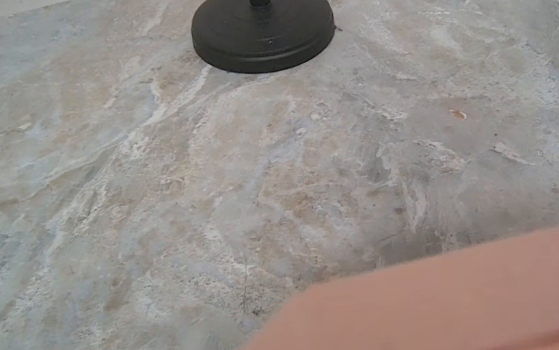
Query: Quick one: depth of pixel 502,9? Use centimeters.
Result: 36.8 centimeters
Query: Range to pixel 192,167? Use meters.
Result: 0.284 meters
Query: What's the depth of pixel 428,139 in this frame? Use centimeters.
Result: 27.5 centimeters
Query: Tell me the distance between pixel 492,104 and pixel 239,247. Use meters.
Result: 0.186 meters
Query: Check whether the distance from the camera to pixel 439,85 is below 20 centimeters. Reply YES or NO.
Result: NO
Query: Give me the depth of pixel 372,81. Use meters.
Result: 0.320 meters
